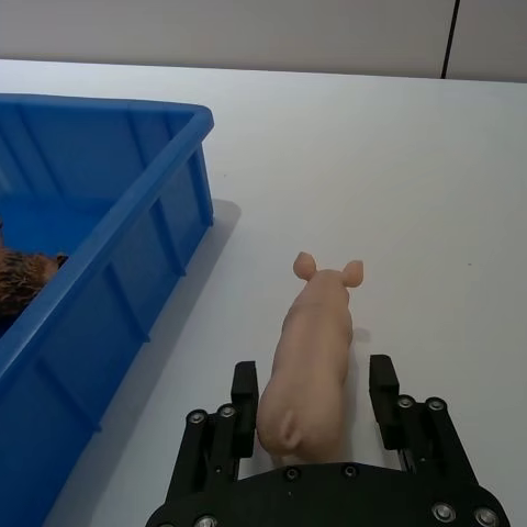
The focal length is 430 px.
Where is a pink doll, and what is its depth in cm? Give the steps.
Pixel: (309, 363)
Edge pixels: (275, 356), (348, 365)
Size in pixels = √((348 - 275)² + (365 - 356)²) = 74 px
Real size ≈ 2.8 cm
Distance = focal length · real size / size in pixels = 430 · 2.8 / 74 = 16.3 cm
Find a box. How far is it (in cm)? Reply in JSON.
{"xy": [118, 298], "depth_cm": 18.5}
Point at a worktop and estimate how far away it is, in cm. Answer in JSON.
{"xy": [501, 198], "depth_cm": 30.4}
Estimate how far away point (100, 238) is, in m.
0.17
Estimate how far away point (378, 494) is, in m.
0.10
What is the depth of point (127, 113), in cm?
25.4
